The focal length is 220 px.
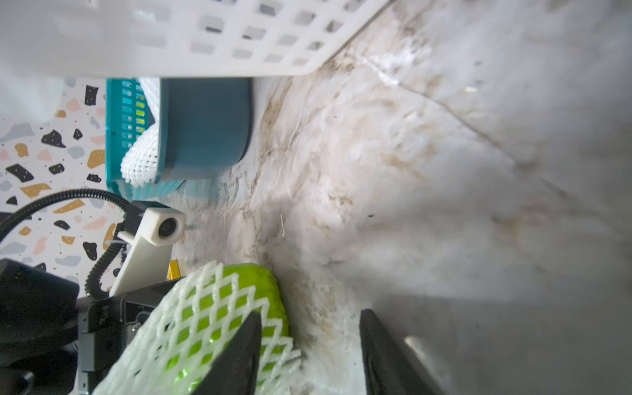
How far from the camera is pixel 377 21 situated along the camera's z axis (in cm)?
9.1

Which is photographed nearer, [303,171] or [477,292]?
[477,292]

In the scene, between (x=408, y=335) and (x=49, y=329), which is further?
(x=49, y=329)

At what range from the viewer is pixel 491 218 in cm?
6.3

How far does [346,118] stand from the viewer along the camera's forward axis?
105 millimetres

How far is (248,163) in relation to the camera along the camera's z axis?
195mm

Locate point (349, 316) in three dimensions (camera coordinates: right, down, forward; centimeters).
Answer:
(1.8, 5.3, 10.5)

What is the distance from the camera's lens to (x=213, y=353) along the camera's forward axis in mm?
112

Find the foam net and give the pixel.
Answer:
[205, 307]

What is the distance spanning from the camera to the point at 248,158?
19.7cm

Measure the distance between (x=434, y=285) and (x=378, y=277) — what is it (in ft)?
0.075

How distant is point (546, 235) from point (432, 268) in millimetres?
30

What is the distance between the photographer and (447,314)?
7.2 centimetres

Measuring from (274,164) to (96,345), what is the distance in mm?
193

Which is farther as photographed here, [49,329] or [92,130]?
[92,130]

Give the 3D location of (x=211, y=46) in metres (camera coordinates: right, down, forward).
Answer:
(-0.033, -0.045, 0.072)

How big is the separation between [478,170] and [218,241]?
26.6 cm

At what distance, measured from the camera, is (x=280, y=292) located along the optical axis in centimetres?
15.5
